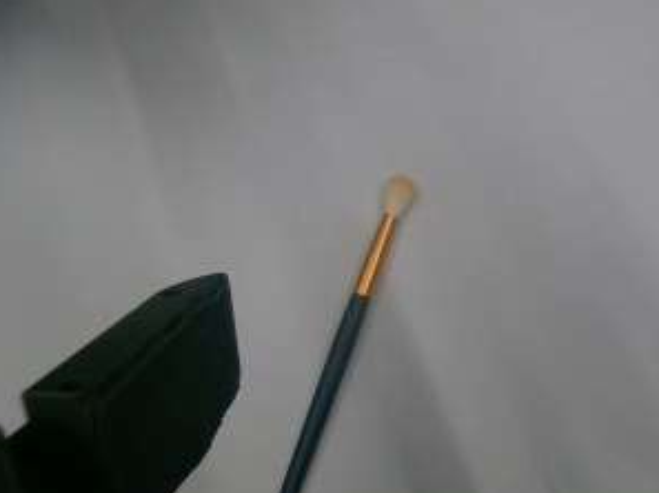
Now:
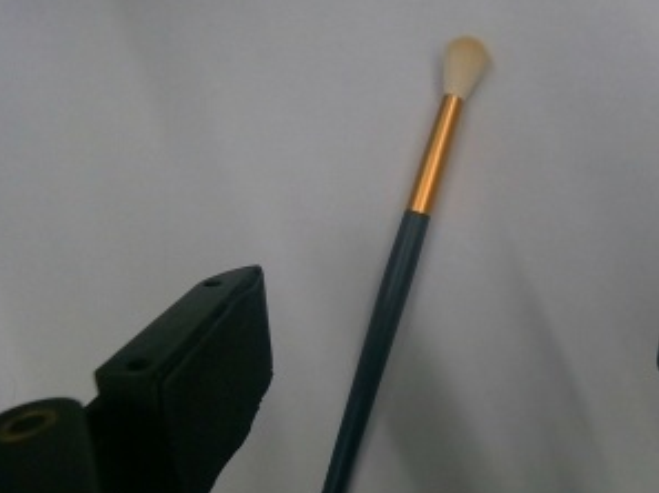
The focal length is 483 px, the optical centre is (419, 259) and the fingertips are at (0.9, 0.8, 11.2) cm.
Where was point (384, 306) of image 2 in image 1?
[333, 361]
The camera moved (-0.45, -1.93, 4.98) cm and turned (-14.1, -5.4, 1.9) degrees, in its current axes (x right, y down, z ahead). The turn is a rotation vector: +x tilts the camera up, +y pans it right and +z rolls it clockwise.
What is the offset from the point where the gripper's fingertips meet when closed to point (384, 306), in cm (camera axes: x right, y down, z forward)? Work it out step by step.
Same point in image 1: (333, 361)
Lens distortion: small
With the camera's turn undone = (333, 361) rotated by (14.1, 5.4, -1.9) degrees = (382, 242)
Parallax in y = 242 - 306 = -64 px
Pixels from centre = 242 - 259 = -17 px
Depth = (focal length * move down - pixels from centre * move ahead) / parallax = (483 * (-1.93) - (-17) * 4.98) / (-64) = (-932.19 - (-84.66)) / (-64) = -847.53 / (-64) = 13.2 cm
Right of the camera = (x - centre x) * depth / focal length = (384 - 419) * 13.2 / 483 = -1.0 cm
Down from the camera = (y - centre y) * depth / focal length = (306 - 259) * 13.2 / 483 = 1.3 cm
Offset = (right, down, depth) - fingertips = (-1.0, 1.3, 13.2) - (0.9, 0.8, 11.2) = (-1.9, 0.5, 2.0) cm
Between the fingers? no
